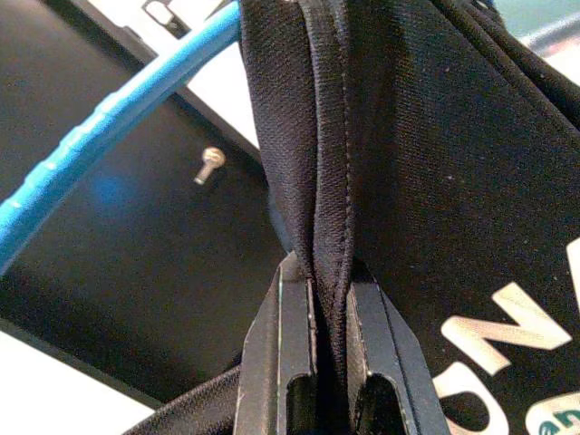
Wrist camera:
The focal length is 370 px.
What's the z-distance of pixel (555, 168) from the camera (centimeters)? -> approximately 9.9 cm
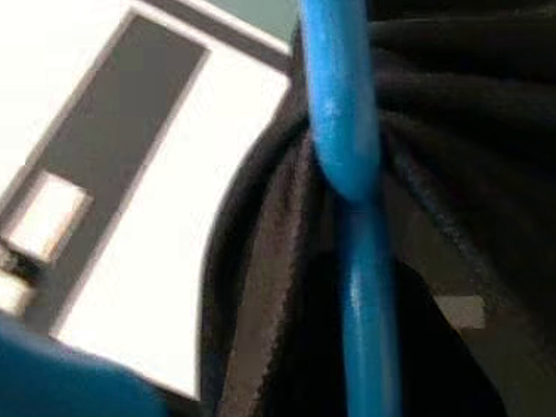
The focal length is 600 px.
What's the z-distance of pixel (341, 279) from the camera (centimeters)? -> approximately 6.9 cm
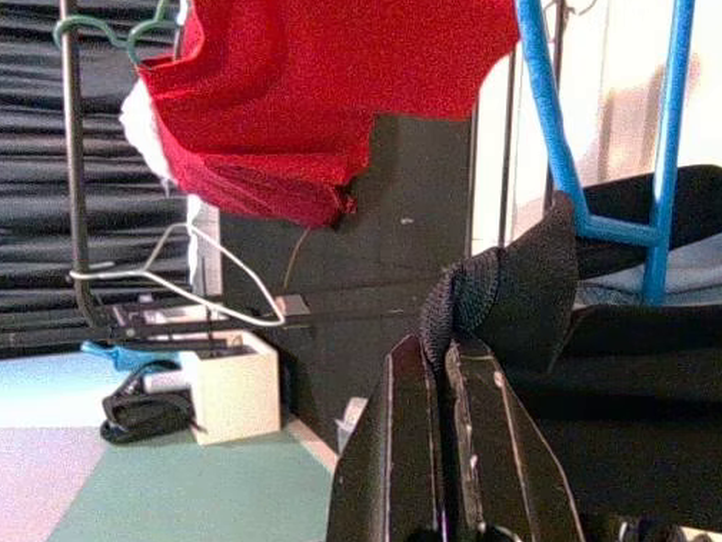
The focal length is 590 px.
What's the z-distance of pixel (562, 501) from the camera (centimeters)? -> approximately 6.9 cm
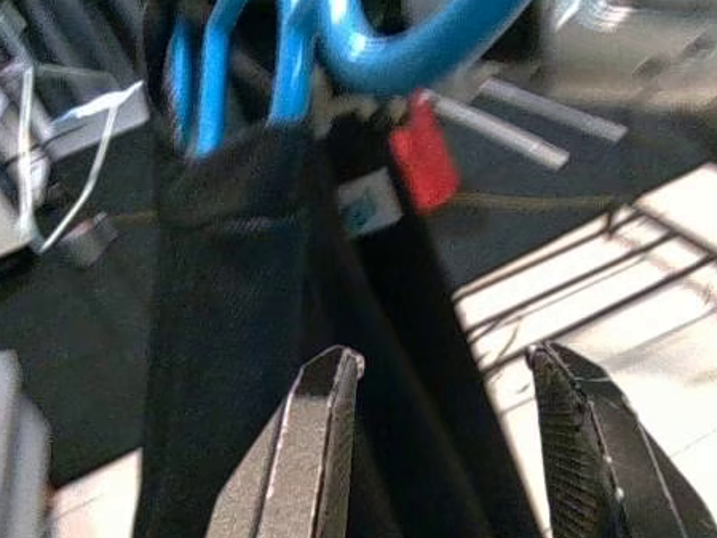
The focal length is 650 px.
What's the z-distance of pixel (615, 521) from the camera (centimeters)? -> approximately 6.9 cm
